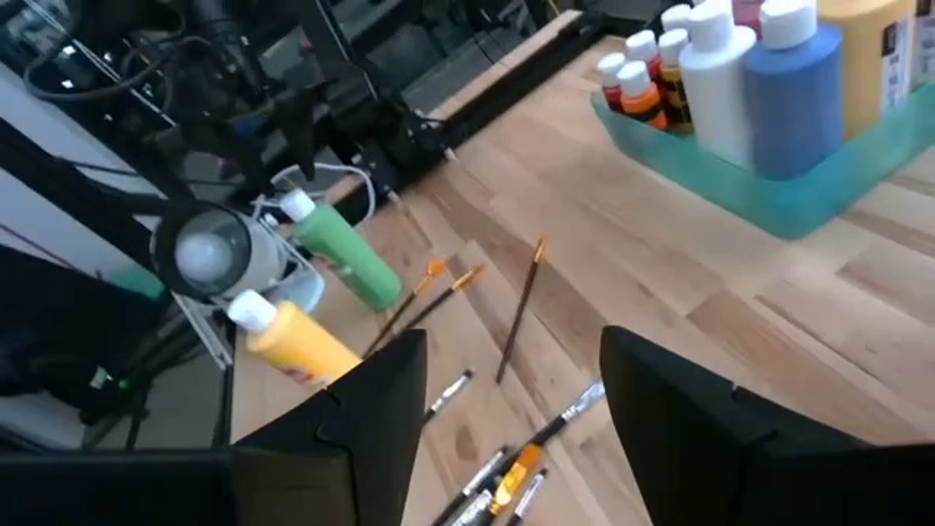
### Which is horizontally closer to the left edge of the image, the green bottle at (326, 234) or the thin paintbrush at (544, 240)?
the green bottle

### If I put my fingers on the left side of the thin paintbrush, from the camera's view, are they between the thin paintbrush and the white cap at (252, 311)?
yes

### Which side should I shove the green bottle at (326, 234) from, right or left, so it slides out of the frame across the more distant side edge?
left

